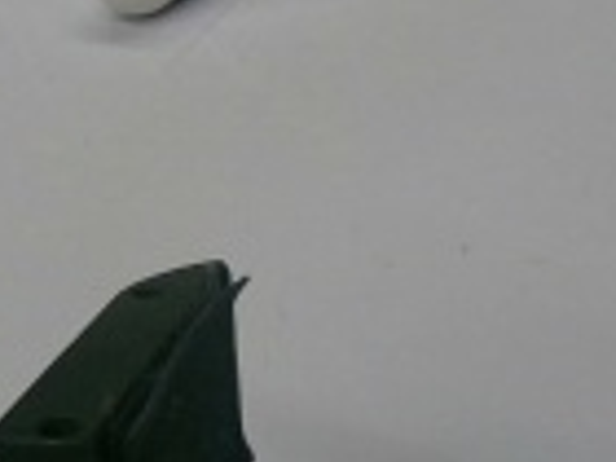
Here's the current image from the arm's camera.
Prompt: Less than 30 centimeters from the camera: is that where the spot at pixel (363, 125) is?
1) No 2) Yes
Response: 2) Yes

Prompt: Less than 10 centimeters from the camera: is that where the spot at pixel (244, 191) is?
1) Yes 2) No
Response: 2) No

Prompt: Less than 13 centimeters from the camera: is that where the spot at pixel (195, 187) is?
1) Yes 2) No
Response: 2) No

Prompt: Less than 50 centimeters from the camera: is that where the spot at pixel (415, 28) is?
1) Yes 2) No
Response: 1) Yes

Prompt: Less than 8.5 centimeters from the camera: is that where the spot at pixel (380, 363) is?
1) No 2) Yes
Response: 1) No

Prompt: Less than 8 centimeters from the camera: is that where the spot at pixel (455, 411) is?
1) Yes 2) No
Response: 2) No

